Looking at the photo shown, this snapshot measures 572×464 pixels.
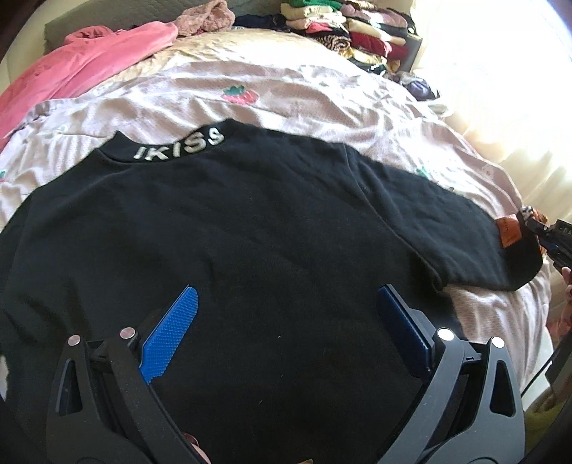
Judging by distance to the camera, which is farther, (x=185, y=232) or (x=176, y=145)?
(x=176, y=145)

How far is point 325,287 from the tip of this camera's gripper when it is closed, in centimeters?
2.8

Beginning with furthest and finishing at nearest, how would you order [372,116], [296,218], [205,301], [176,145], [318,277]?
1. [372,116]
2. [176,145]
3. [296,218]
4. [318,277]
5. [205,301]

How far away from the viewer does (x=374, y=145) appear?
253mm

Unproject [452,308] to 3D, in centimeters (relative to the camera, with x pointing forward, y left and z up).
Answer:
(13.1, -13.5, -6.6)

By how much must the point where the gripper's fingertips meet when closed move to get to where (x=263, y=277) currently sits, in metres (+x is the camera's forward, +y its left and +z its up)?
(0.006, 0.014, 0.003)

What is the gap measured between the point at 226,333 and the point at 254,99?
28.9 cm

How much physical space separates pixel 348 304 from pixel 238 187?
0.120 metres

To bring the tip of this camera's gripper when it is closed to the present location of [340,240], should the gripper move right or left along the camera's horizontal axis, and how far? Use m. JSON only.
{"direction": "right", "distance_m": 0.041}

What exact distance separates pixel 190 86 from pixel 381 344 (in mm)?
401

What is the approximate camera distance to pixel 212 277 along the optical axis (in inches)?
5.12

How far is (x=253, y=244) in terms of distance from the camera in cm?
14.8

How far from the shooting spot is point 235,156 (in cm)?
19.0

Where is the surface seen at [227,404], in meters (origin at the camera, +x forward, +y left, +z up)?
(0.087, 0.031, -0.096)

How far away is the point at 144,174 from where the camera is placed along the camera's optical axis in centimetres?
16.3

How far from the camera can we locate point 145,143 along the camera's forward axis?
19.9 cm

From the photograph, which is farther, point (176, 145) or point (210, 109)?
point (210, 109)

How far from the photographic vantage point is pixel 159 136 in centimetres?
20.7

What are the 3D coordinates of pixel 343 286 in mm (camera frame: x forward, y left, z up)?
(140, -38, -40)

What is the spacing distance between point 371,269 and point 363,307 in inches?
1.17

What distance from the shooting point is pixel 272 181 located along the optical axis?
180 mm

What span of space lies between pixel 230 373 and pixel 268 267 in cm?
7.2

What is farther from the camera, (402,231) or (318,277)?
(402,231)

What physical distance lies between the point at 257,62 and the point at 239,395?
0.658 meters

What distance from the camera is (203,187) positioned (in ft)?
0.550

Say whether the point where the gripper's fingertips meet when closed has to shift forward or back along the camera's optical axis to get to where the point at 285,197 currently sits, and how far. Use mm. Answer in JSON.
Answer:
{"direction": "forward", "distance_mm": 42}

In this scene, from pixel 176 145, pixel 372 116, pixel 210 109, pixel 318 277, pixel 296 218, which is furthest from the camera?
pixel 372 116
